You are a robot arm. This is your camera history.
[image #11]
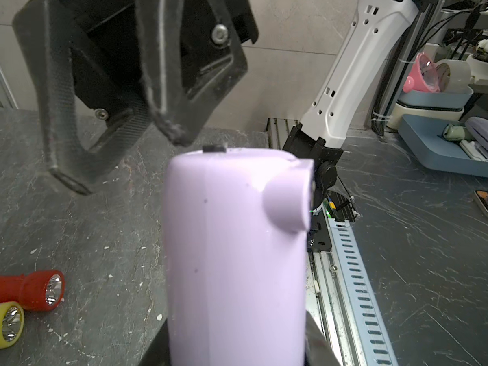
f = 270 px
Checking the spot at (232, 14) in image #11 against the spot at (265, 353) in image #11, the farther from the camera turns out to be the spot at (232, 14) in image #11.
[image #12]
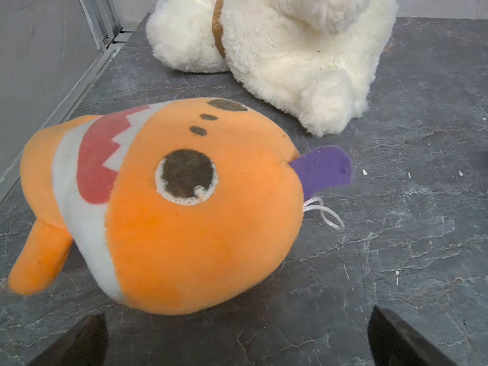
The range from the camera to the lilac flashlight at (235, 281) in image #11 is 6.1 cm.
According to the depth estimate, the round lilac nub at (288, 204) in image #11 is 5.8 cm from the camera.
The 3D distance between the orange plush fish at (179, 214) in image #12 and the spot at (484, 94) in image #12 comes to 31.8 cm.
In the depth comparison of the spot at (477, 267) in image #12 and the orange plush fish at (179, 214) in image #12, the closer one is the orange plush fish at (179, 214) in image #12.
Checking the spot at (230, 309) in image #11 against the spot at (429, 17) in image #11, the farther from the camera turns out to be the spot at (429, 17) in image #11.
